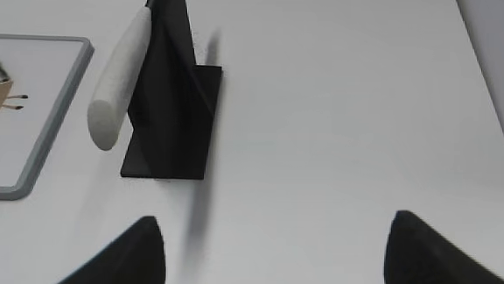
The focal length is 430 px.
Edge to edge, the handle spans 2 cm.
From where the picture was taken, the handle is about 28 cm away.
